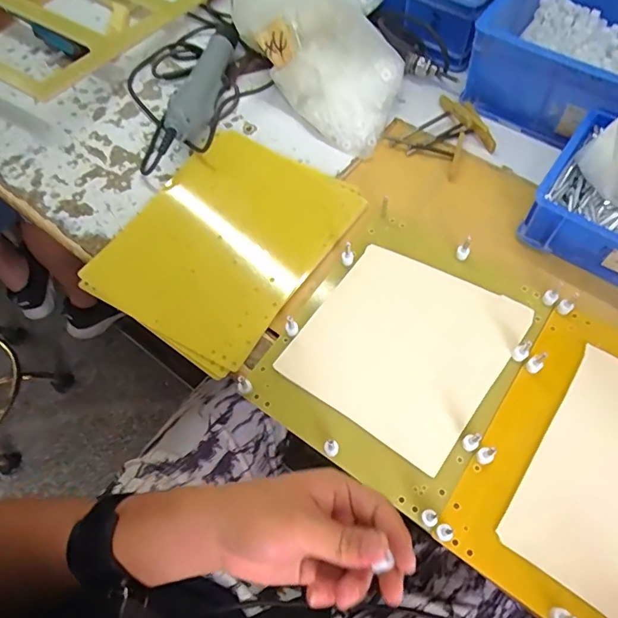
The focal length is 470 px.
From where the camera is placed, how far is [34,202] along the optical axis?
527mm

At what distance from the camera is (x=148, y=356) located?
4.122 feet

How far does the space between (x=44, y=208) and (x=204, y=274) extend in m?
0.214

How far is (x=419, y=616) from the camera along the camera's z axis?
0.454 metres

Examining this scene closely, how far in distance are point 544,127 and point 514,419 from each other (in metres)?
0.339

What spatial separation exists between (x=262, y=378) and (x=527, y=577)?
0.254 meters

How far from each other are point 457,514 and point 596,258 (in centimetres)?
26.7

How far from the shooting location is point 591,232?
1.387 feet

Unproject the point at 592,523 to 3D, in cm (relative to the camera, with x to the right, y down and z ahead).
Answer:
(21.4, 16.1, 35.2)

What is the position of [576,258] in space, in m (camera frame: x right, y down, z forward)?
(0.255, -0.048, 0.447)

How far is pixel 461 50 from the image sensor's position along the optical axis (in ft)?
1.874

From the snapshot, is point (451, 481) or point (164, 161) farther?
point (164, 161)

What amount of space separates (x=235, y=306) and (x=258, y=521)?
21.2cm

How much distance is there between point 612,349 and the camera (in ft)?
1.378

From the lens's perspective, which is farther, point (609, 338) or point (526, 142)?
point (526, 142)

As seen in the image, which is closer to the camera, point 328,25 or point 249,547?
point 249,547

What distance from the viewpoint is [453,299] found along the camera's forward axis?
454mm

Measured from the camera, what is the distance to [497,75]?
518 millimetres

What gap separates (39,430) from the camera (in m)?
1.162

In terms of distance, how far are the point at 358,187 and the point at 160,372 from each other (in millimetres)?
887

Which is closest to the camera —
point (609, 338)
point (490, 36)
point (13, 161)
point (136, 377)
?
point (609, 338)

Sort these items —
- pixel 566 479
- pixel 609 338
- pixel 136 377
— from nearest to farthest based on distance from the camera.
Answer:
pixel 566 479
pixel 609 338
pixel 136 377

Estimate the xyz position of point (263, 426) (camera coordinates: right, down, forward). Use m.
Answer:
(-0.055, 0.143, 0.571)
